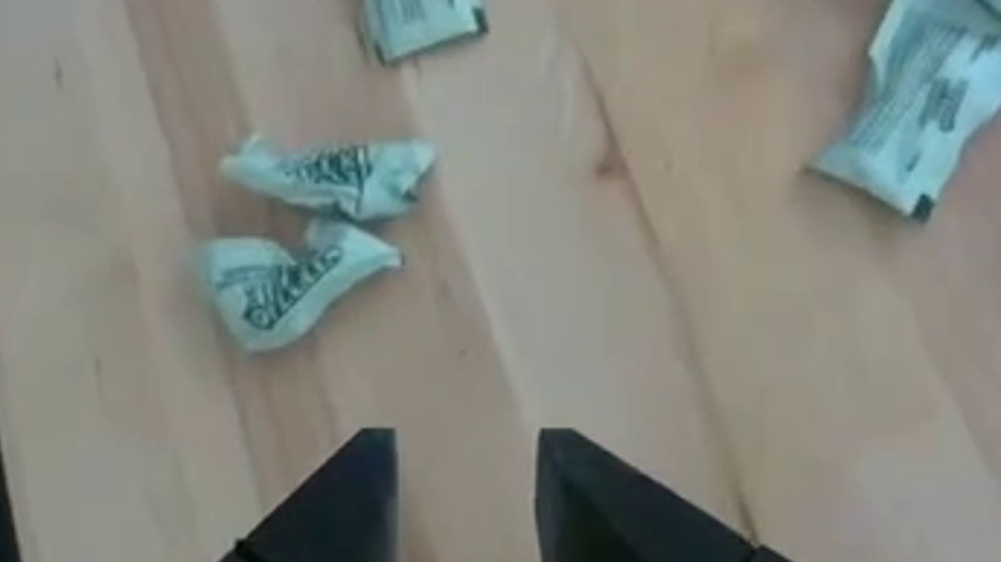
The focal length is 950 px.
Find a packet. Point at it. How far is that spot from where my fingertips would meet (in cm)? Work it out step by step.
Where the fingertips would meet: pixel (487, 480), depth ≈ 10.9 cm
Packet: pixel (955, 59), depth ≈ 21.5 cm
Ahead = object depth − fingertip depth = 21.5 − 10.9 = 10.6 cm
Right of the fingertips ≈ 11.7 cm
Down from the fingertips ≈ -7.7 cm
Distance = √(ahead² + right² + down²) = √(10.6² + 11.7² + (-7.7)²) = 17.6 cm
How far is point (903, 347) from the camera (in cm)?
20.9
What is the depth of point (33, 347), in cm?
26.9
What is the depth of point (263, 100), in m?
0.266
